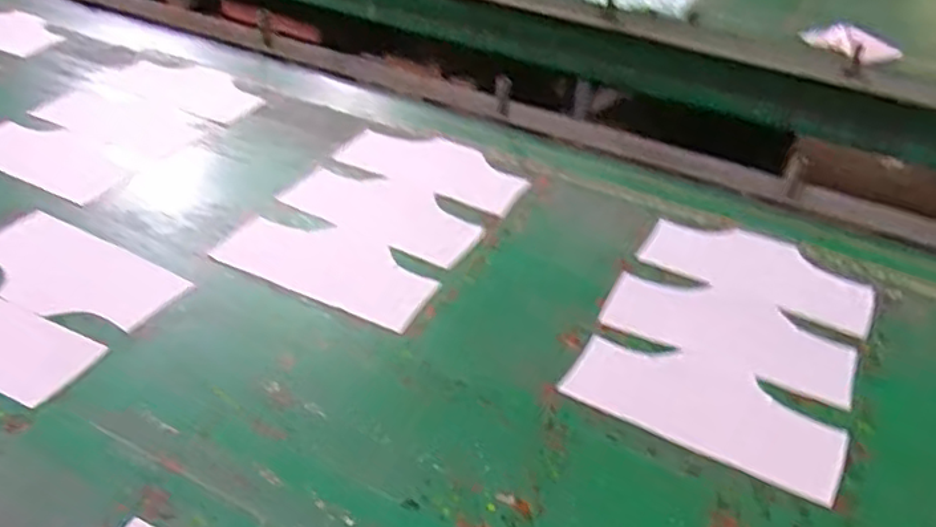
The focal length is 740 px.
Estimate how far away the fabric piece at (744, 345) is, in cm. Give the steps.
Opposite edges: (613, 288), (855, 373)
Actual size ≈ 33.2 cm
Apparent size = √((855 − 613)² + (373 − 288)²) = 256 px
Distance = focal length × actual size ÷ apparent size = 740 × 33.2 ÷ 256 = 96.0 cm
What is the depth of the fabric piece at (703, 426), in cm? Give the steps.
Opposite edges: (580, 353), (844, 466)
Actual size ≈ 33.3 cm
Apparent size = √((844 − 580)² + (466 − 353)²) = 287 px
Distance = focal length × actual size ÷ apparent size = 740 × 33.3 ÷ 287 = 85.9 cm
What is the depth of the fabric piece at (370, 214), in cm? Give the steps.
Opposite edges: (305, 177), (474, 244)
Actual size ≈ 27.5 cm
Apparent size = √((474 − 305)² + (244 − 177)²) = 182 px
Distance = focal length × actual size ÷ apparent size = 740 × 27.5 ÷ 182 = 111.8 cm
